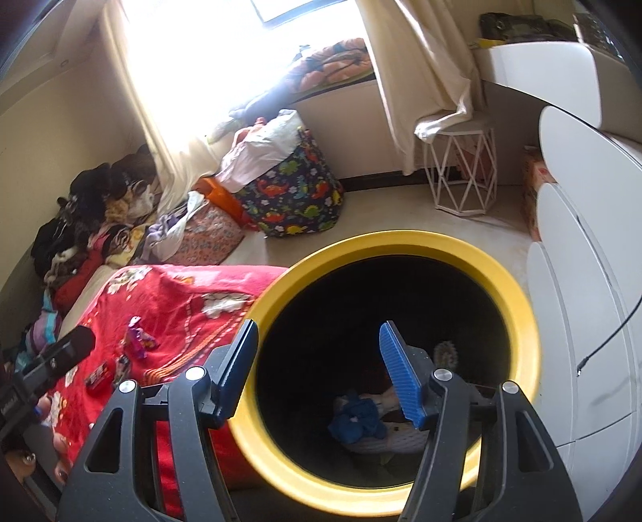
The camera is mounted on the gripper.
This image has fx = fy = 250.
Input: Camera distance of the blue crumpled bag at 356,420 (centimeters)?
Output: approx. 28.2 cm
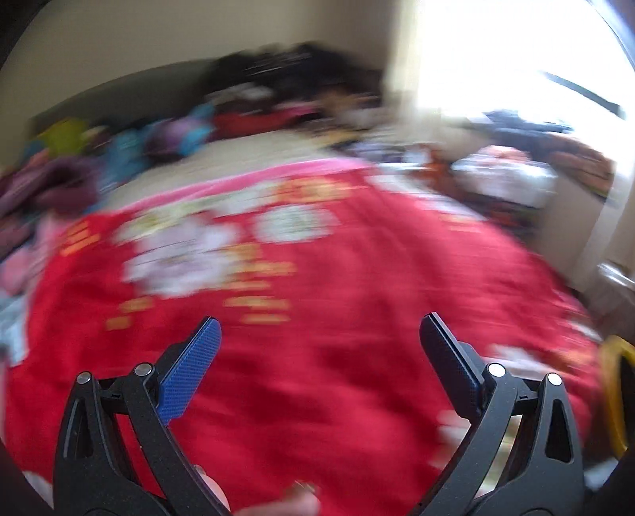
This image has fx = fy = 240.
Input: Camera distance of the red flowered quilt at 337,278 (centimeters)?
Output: approx. 28.4 cm
